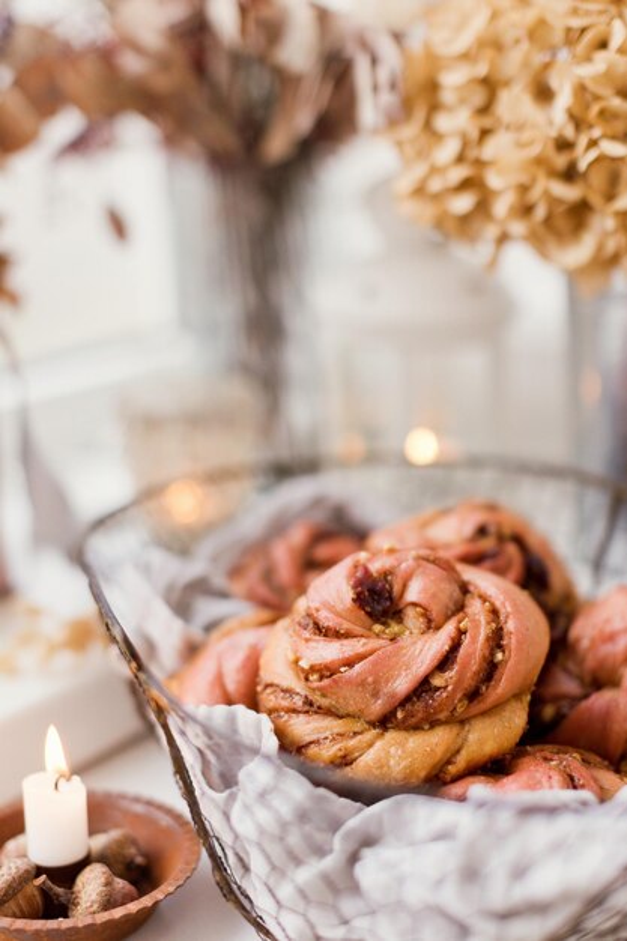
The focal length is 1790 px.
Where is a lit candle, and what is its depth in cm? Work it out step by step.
Location: (54, 810)
Edges: (51, 726), (57, 866)
Span in pixels = √((57 - 51)² + (866 - 726)²) = 140 px
Real span ≈ 4.9 cm
Depth = focal length × real span / span in pixels = 1790 × 4.9 / 140 = 62.6 cm
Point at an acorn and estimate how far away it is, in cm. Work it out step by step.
Location: (90, 892)
Edges: (36, 884), (136, 890)
Span in pixels = √((136 - 36)² + (890 - 884)²) = 100 px
Real span ≈ 3.4 cm
Depth = focal length × real span / span in pixels = 1790 × 3.4 / 100 = 60.9 cm
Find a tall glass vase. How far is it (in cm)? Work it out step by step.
Location: (251, 289)
Edges: (227, 169), (290, 454)
Span in pixels = √((290 - 227)² + (454 - 169)²) = 292 px
Real span ≈ 18.3 cm
Depth = focal length × real span / span in pixels = 1790 × 18.3 / 292 = 112.2 cm
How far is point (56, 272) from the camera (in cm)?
122.0
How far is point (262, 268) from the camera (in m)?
1.114
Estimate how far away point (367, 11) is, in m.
0.789
